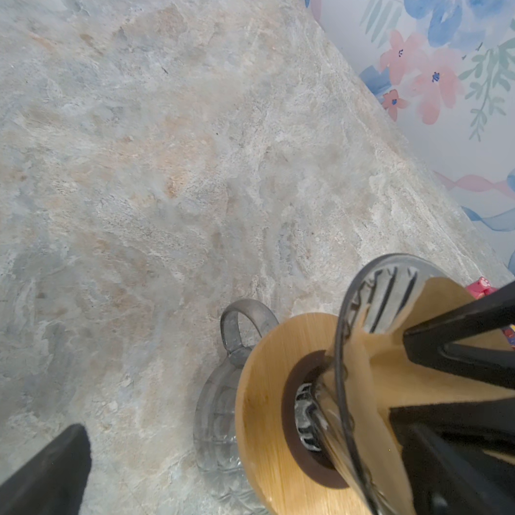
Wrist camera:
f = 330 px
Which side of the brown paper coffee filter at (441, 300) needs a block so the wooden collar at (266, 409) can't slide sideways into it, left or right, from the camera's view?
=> left
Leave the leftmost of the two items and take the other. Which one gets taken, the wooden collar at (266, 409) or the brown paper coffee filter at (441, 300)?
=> the brown paper coffee filter
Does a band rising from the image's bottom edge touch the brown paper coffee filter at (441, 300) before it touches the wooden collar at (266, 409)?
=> no
